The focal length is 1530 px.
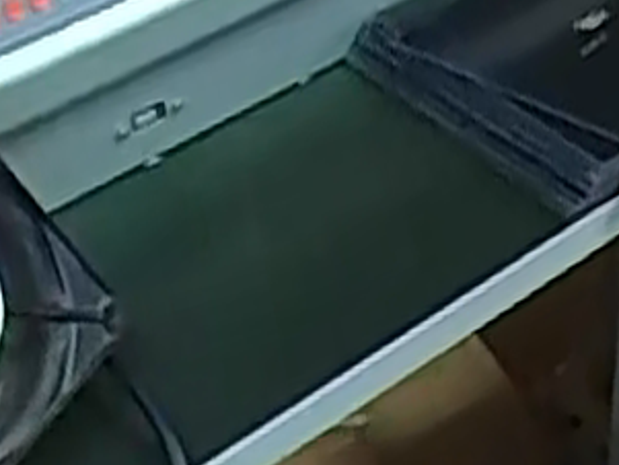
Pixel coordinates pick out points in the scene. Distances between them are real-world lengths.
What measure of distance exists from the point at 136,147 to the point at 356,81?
0.371 feet

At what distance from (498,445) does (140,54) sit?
2.264 feet

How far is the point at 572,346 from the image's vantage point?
3.914 ft

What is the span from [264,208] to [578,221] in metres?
0.155

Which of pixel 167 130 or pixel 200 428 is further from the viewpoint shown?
pixel 200 428

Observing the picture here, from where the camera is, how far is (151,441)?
520 millimetres

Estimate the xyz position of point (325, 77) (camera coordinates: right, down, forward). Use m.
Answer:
(0.007, -0.068, 0.672)

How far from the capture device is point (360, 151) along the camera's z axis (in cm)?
70.6

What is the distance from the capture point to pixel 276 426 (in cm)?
52.8

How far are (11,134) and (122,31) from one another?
0.057 meters

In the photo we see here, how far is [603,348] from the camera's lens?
1.223 metres

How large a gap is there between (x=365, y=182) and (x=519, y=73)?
9.7cm

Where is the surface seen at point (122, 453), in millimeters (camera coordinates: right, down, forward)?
(-62, 73, 512)

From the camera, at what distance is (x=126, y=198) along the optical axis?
0.639 meters

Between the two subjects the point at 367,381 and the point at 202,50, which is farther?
the point at 202,50

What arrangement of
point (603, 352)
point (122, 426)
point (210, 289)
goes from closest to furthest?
point (122, 426)
point (210, 289)
point (603, 352)

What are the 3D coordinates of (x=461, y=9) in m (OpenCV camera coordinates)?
(0.068, -0.100, 0.683)

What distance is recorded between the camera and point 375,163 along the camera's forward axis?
70.9 cm

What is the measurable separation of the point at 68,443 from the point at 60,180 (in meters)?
0.136

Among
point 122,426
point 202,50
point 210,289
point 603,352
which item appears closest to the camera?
point 122,426

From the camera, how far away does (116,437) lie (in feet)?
1.696

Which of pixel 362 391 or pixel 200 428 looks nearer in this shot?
pixel 362 391

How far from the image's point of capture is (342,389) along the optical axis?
0.542 meters
